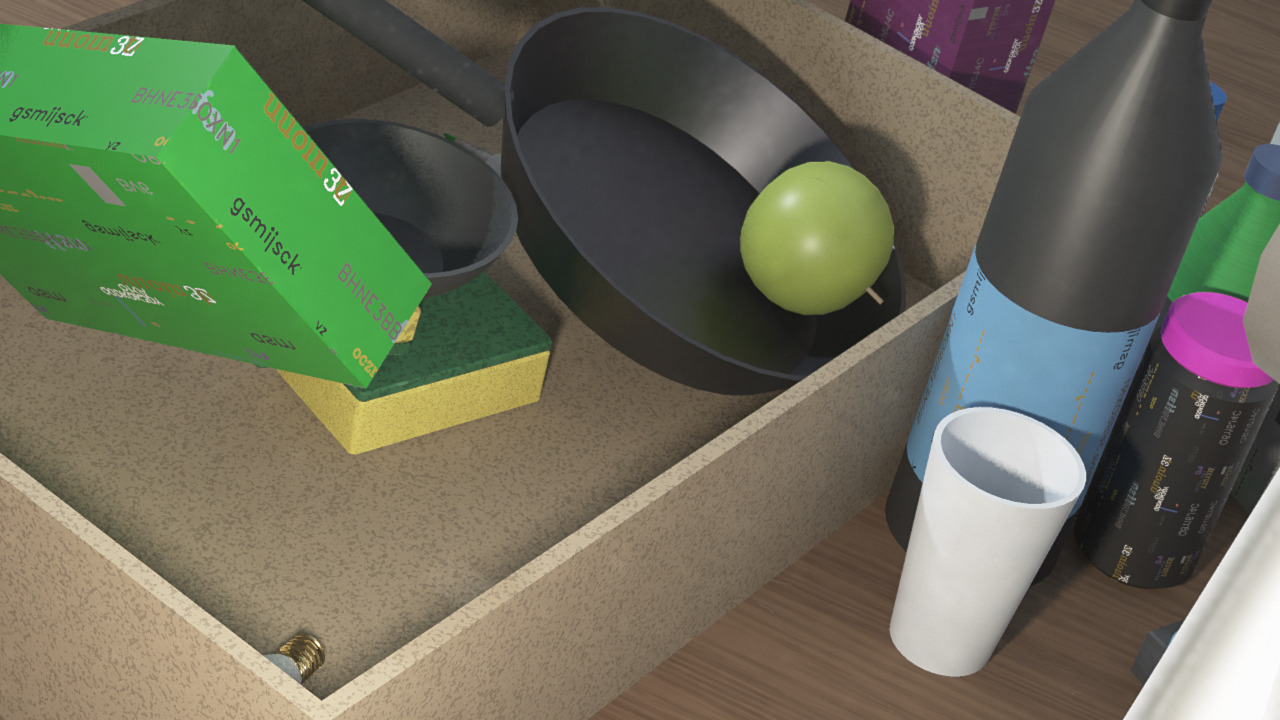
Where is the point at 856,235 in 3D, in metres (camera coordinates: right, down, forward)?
(0.107, -0.062, 1.171)

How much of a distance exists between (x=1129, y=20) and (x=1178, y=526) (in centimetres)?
26.1

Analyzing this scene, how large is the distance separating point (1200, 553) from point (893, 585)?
0.156 meters

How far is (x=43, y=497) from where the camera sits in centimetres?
86.8

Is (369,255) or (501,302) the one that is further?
(501,302)

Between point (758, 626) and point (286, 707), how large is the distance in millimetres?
313

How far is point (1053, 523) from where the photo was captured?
1.017 meters

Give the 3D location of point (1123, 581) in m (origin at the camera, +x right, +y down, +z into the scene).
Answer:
(0.234, 0.107, 1.146)

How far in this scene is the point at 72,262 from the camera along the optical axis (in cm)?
99.3

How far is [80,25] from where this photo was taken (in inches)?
44.75

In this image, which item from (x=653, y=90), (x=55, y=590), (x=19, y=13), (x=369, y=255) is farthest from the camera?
(x=19, y=13)

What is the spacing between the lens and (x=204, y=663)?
836 mm

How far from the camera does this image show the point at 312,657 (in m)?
0.967

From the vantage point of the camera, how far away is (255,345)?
970 mm

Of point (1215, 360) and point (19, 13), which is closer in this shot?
point (1215, 360)

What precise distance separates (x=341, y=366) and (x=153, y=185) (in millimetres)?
112

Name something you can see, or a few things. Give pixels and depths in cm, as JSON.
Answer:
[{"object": "sponge", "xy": [439, 372], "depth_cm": 110.8}, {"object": "pan", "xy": [644, 185], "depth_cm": 122.2}]

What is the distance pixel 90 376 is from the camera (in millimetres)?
1114
